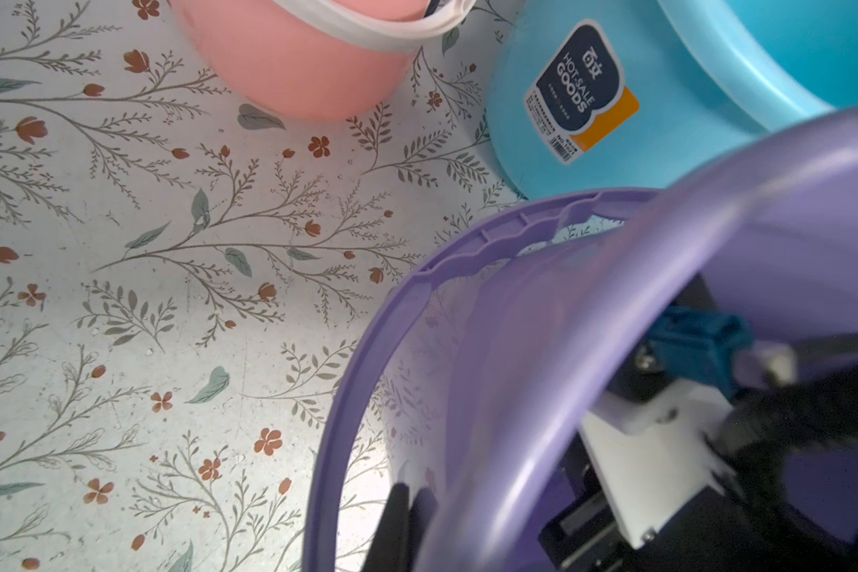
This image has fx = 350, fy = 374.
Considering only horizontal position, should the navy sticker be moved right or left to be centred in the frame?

left

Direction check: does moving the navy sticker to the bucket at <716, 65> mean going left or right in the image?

right

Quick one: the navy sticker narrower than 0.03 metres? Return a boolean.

false

